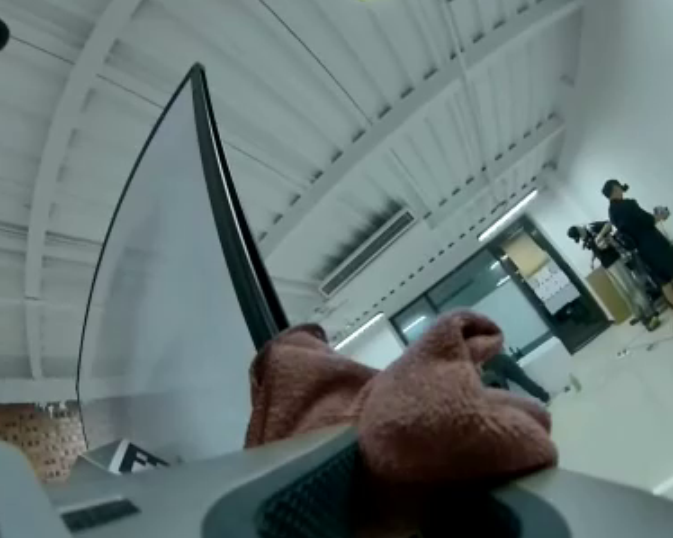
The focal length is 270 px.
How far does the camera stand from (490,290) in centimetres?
416.0

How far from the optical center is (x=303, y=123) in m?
1.750

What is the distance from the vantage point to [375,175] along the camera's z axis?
2.427 metres

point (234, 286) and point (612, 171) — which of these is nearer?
point (234, 286)

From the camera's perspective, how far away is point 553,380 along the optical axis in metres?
2.494

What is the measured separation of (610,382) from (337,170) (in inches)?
130.05

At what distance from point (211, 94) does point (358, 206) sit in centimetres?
166.2

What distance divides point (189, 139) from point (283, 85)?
1549 millimetres

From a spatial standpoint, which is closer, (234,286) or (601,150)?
(234,286)

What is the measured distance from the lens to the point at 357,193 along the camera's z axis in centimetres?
253.6

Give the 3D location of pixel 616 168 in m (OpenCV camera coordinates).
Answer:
(3.231, -1.328, 2.100)

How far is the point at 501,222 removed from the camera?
11.180ft

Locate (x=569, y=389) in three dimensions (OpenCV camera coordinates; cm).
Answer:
(276.4, 143.8, 229.9)

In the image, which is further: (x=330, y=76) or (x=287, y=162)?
(x=287, y=162)

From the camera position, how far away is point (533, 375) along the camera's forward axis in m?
2.651

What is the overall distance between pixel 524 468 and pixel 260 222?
2.394m

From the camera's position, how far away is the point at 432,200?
3161 mm

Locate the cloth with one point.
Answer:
[427,398]
